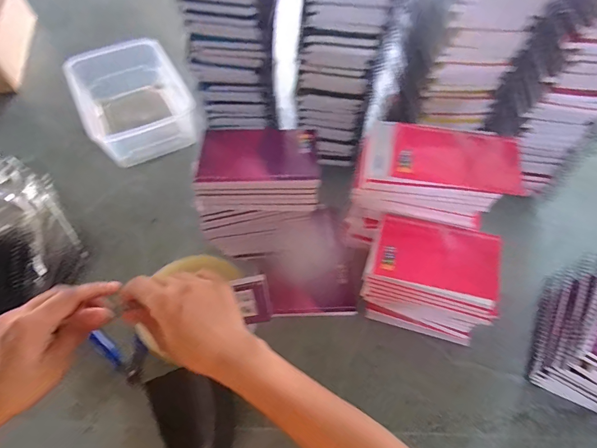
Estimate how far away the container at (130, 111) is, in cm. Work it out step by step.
Edge pixels: (112, 44), (154, 159)
Physical size ≈ 20.9 cm
Size in the image = √((154 - 112)² + (159 - 44)²) = 122 px
Focal length ≈ 350 px
Distance from the camera = focal length × physical size / size in the image = 350 × 20.9 / 122 = 60.0 cm
